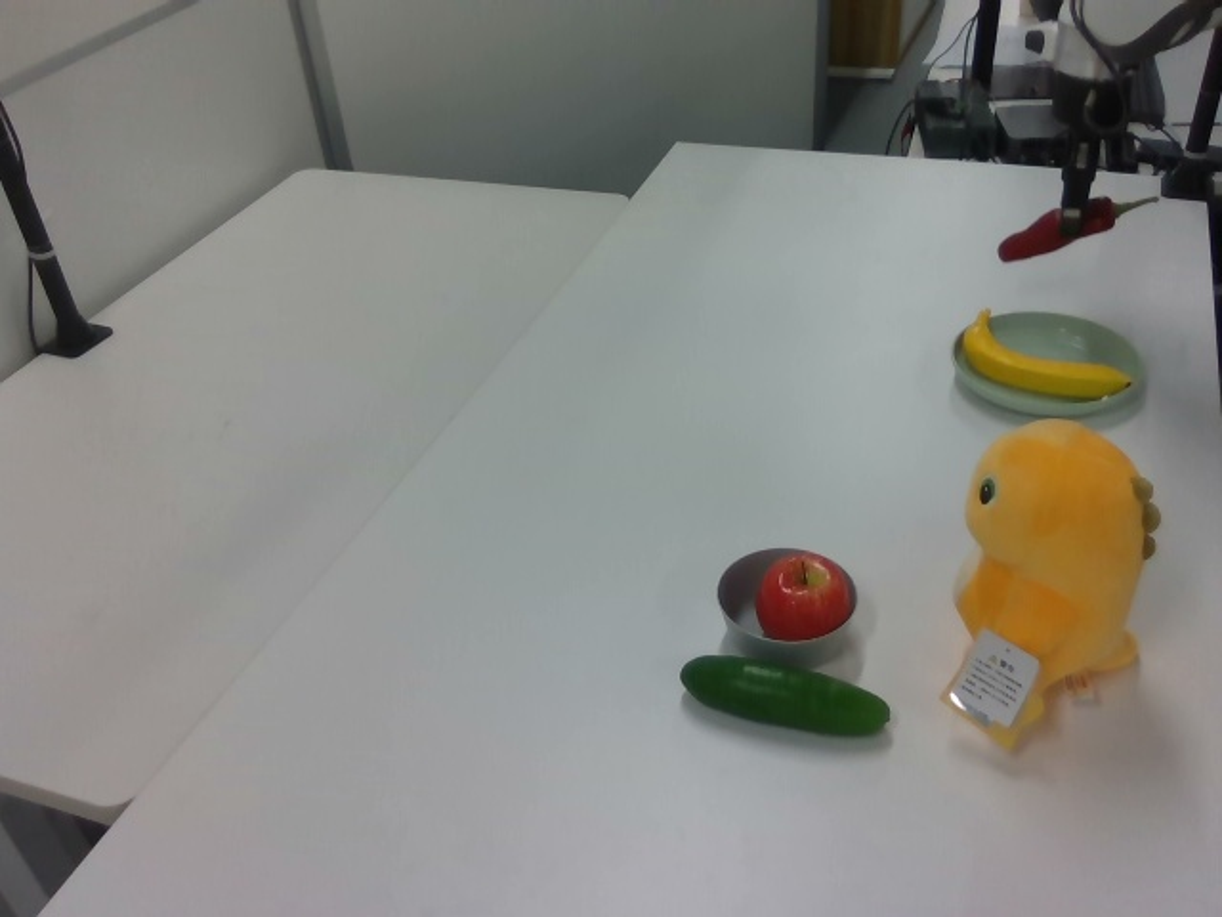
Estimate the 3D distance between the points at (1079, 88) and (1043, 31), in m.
0.076
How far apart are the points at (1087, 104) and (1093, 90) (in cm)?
2.6
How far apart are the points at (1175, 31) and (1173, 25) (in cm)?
0.7
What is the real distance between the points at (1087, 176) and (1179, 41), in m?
0.186
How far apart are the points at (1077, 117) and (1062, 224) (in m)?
0.127
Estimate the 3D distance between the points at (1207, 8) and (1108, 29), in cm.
8.3
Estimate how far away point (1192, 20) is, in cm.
100.6
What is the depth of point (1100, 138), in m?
1.259
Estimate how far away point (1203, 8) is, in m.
0.986
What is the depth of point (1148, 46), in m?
1.035
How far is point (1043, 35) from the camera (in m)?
1.219
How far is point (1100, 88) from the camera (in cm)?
118.8
